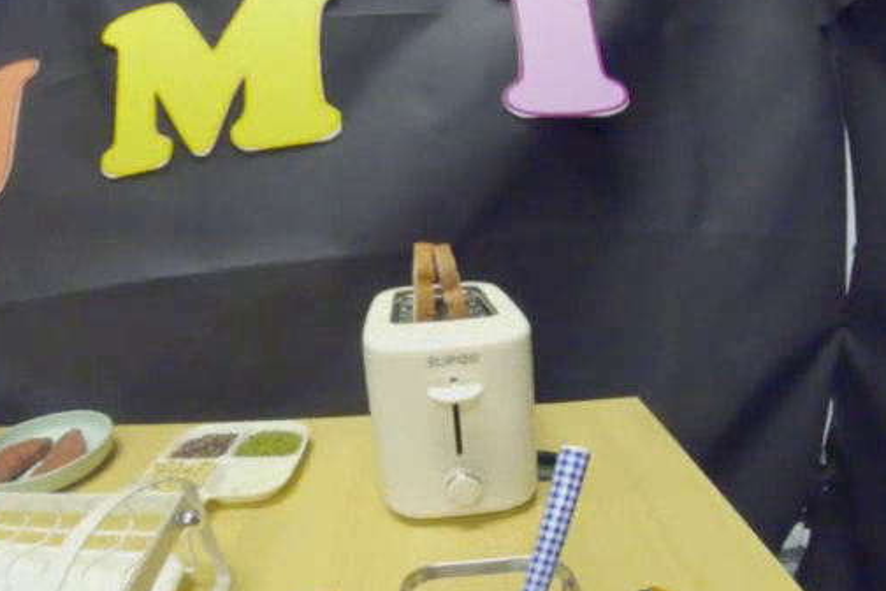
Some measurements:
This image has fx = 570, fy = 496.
What's the minimum gripper opening that fits around the white toaster?
=> Approx. 114 millimetres
What's the camera's distance to the white toaster?
=> Approx. 372 millimetres
